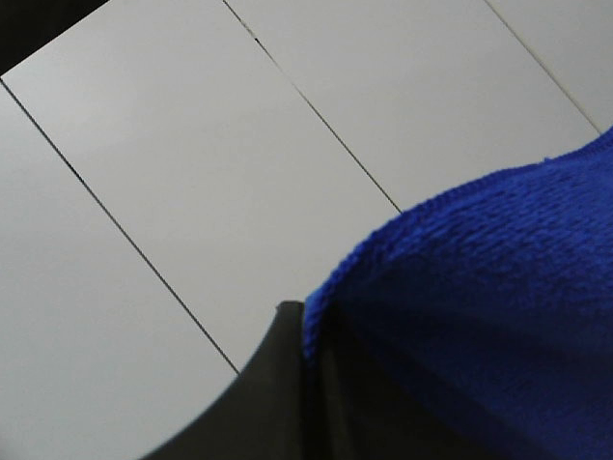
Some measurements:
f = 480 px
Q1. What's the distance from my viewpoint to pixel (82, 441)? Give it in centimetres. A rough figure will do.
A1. Its depth is about 53 centimeters.

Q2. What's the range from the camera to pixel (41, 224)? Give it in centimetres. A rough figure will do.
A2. The camera is 55 centimeters from pixel (41, 224).

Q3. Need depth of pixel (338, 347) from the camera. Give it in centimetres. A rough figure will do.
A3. 9 centimeters.

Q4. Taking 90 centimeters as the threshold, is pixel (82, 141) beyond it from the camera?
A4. no

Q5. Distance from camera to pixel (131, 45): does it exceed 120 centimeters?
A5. no

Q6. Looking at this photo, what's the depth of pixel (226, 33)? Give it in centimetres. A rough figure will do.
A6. 59 centimeters from the camera.

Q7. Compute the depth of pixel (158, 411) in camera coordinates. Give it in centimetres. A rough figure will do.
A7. Somewhere near 53 centimeters.

